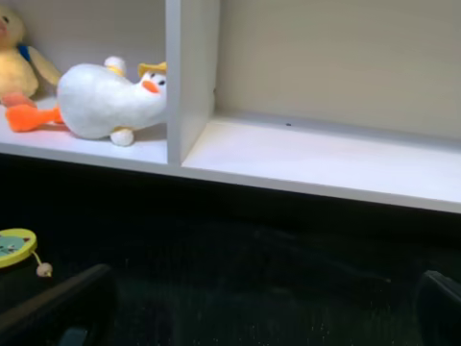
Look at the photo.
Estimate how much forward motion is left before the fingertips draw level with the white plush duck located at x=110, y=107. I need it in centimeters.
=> 23 centimeters
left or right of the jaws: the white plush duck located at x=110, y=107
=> left
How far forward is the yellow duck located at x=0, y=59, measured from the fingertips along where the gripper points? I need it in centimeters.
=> 31 centimeters
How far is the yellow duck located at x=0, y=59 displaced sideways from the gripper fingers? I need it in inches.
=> left by 13 inches
